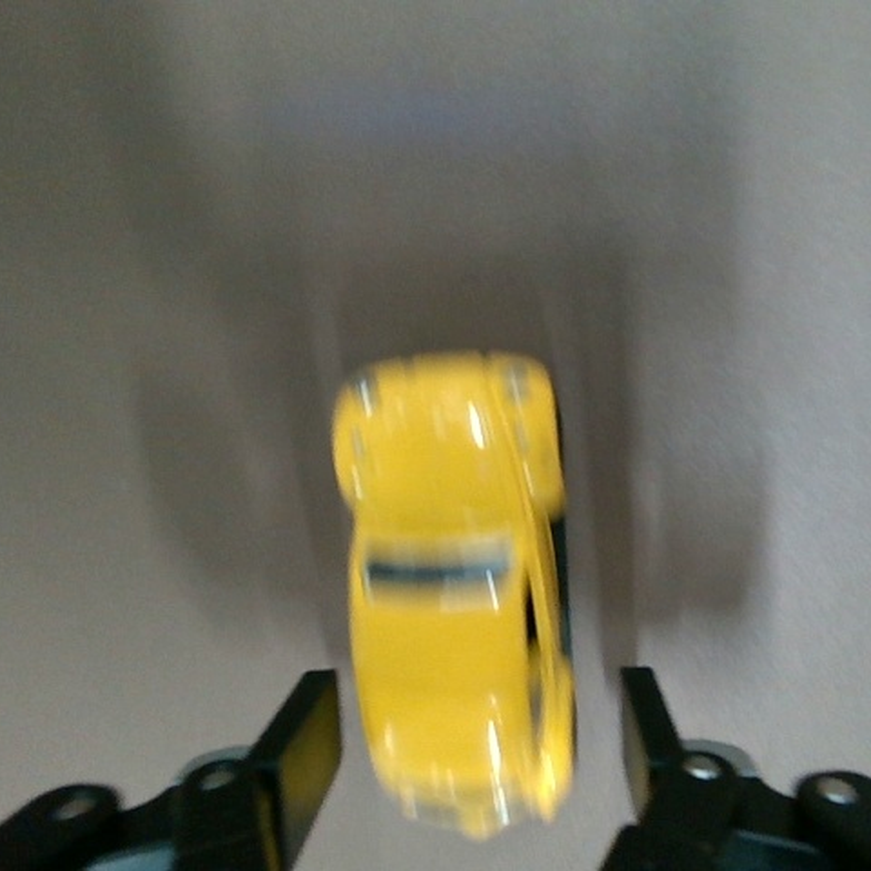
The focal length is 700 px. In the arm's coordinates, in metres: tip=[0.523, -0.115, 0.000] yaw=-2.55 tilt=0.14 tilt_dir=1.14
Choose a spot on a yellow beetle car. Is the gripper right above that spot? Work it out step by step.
Yellow beetle car: at (447, 463)
Where the gripper would land: (480, 693)
Error right in the image ≈ 0.000 m
Error up in the image ≈ 0.060 m
Image right, in the arm's axes = (cos(yaw), sin(yaw)) = (cos(-2.55), sin(-2.55)) = (-0.830, -0.558)
Image up, in the arm's axes = (-sin(yaw), cos(yaw)) = (0.558, -0.830)
Move = error right * image right + error up * image up = 0.000 * (-0.830, -0.558) + 0.060 * (0.558, -0.830) = (0.033, -0.050) m
Target = tip + move = (0.523, -0.115) + (0.033, -0.050) = (0.556, -0.165) m
Distance to move = sqrt(0.033^2 + (-0.050)^2) = 0.060 m
Lined up (within 0.02 m)? 0.060 >= 0.02, so no
